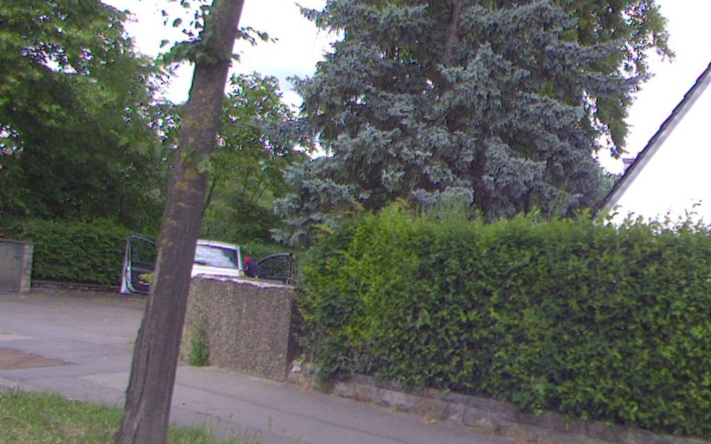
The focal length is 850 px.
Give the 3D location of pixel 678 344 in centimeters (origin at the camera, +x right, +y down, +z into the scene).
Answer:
(276, 100, 695)

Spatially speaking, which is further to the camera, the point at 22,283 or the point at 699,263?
the point at 22,283

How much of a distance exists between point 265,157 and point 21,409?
19.8 m

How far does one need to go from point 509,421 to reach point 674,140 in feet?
30.0

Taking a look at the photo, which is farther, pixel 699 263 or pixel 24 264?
pixel 24 264

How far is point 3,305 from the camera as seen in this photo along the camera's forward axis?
59.3 ft

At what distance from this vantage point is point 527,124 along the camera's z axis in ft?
55.5

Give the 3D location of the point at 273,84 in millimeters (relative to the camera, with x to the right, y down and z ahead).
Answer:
(-2448, -4219, 29299)

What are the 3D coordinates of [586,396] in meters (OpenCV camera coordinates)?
(2.09, 1.53, 7.50)

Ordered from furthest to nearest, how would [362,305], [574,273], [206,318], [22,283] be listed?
[22,283] > [206,318] > [362,305] > [574,273]

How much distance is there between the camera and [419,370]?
29.3 feet

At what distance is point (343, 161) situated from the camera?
56.0 ft

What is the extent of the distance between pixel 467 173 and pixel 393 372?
33.7 ft

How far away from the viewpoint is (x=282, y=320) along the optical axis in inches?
410

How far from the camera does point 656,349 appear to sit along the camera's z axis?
281 inches

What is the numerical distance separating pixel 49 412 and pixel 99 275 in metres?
15.5

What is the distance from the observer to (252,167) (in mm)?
26987

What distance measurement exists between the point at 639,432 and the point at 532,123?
10377 millimetres

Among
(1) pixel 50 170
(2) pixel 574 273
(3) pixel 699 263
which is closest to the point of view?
(3) pixel 699 263

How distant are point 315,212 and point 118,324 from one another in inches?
207

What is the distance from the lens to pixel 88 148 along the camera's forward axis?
907 inches

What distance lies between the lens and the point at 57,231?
71.1 feet
